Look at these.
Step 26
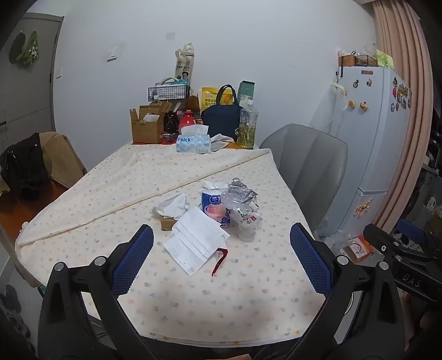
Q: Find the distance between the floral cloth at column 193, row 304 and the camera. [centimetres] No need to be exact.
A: 19 centimetres
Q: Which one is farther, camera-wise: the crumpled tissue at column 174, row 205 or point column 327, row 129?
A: Point column 327, row 129
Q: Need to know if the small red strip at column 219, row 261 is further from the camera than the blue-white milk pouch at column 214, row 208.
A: No
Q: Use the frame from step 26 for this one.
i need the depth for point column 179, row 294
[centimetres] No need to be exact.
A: 20 centimetres
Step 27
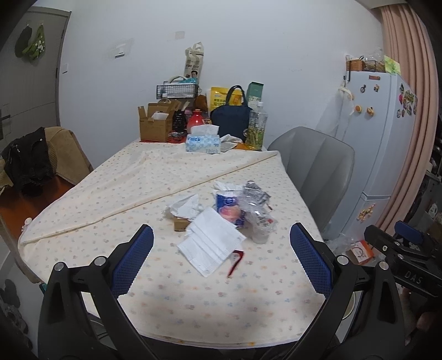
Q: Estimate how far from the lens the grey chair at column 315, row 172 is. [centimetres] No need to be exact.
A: 71 centimetres
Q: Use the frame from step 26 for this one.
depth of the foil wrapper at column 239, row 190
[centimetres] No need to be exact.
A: 34 centimetres
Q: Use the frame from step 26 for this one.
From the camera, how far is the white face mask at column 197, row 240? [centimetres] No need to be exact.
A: 27 centimetres
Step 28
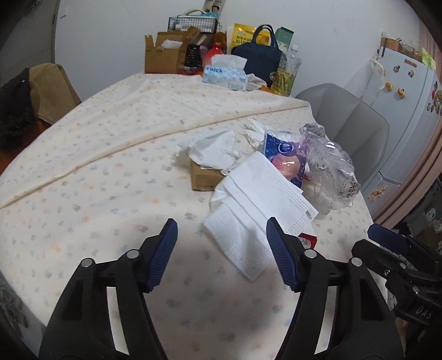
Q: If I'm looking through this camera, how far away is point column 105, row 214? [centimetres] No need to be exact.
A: 14 centimetres
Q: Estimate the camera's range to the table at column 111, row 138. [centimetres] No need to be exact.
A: 22 centimetres
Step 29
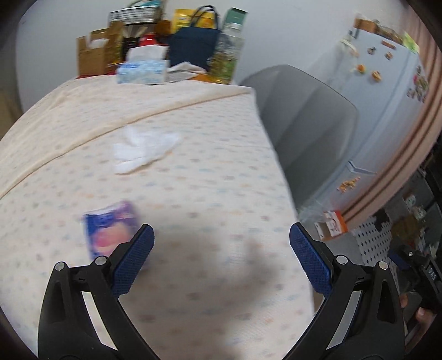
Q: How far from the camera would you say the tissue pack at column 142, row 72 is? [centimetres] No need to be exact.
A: 34 centimetres
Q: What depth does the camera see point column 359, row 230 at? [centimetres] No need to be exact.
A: 124 centimetres
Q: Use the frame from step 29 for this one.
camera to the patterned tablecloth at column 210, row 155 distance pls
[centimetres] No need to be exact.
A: 25 centimetres
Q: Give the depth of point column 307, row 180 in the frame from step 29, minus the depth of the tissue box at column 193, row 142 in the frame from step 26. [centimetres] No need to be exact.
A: -18 centimetres
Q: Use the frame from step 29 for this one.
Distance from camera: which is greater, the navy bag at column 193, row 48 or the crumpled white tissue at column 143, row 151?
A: The navy bag
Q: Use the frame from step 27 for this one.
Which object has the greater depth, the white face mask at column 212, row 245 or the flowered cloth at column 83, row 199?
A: The flowered cloth
